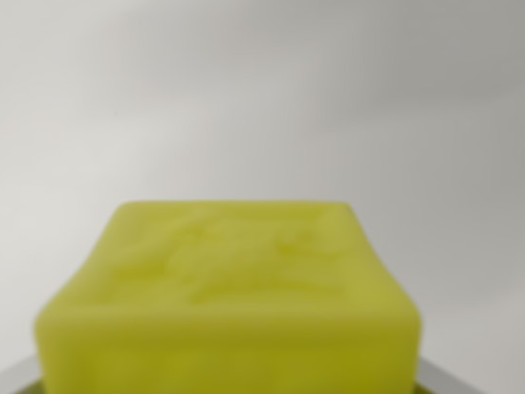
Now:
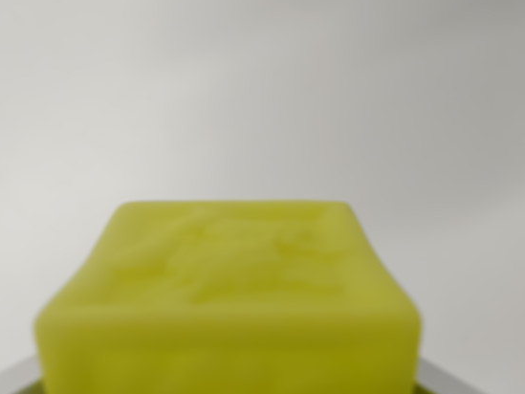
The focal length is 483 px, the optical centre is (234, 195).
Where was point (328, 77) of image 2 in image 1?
[360, 87]
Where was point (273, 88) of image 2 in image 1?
[283, 102]
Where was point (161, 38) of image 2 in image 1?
[129, 34]
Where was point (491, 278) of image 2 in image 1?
out of view
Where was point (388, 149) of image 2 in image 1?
[440, 183]
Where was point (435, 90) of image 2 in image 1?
[506, 104]
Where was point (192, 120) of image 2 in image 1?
[174, 144]
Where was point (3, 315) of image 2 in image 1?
out of view
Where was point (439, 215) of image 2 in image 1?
[505, 270]
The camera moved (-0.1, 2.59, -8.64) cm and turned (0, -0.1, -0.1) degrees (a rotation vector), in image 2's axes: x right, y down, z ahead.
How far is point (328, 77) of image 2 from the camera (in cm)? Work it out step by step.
Match in image 1: (360, 87)
Lens distortion: small
Without the rotation = (360, 87) rotated by (0, 0.1, 0.1) degrees = (361, 87)
Parallax in x = 361 − 328 = 33 px
Pixels from centre = 361 − 234 = 127 px
Depth = (focal length × move right − pixels from centre × move ahead) ÷ parallax = (483 × (-0.1) − 127 × (-8.64)) ÷ 33 = (-48.3 − (-1097.28)) ÷ 33 = 1048.98 ÷ 33 = 31.8 cm
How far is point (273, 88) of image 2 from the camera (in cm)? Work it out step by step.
Match in image 1: (283, 102)
Lens distortion: small
Without the rotation = (283, 102) rotated by (0, 0.1, 0.1) degrees = (284, 102)
Parallax in y = 102 − 88 = 14 px
Pixels from centre = 102 − 195 = -93 px
Depth = (focal length × move down − pixels from centre × move ahead) ÷ parallax = (483 × 2.59 − (-93) × (-8.64)) ÷ 14 = (1250.97 − 803.52) ÷ 14 = 447.45 ÷ 14 = 32.0 cm
